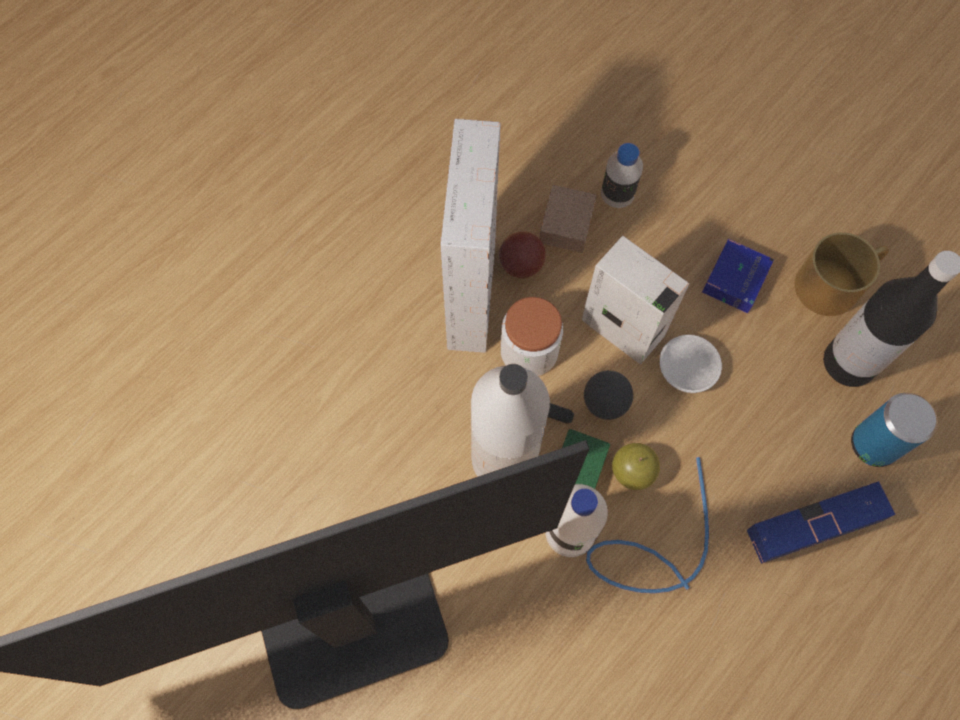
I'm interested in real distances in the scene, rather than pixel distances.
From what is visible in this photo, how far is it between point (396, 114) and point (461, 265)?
488mm

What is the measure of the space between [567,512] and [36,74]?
1096mm

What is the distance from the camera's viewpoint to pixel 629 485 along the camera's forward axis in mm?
1246

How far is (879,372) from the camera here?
4.248 ft

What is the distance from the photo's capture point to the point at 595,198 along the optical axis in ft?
4.602

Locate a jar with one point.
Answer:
[532,335]

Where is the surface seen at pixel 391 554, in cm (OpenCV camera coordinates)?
(-8.5, 18.7, 92.6)

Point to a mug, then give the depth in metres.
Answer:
(841,270), 1.399 metres

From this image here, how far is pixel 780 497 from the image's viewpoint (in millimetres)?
1278

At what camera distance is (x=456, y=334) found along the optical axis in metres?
1.299

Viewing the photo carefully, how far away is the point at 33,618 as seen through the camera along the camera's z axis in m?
1.213

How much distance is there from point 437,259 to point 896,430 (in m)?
0.659

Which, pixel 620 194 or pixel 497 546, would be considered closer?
pixel 497 546

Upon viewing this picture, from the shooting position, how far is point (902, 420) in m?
1.191

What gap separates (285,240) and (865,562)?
91.6 centimetres

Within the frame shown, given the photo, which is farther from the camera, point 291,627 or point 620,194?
point 620,194

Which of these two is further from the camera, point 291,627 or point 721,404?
point 721,404

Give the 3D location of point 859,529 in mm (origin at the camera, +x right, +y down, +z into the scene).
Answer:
(499, 223, 1263)

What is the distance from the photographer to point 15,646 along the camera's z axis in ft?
2.489
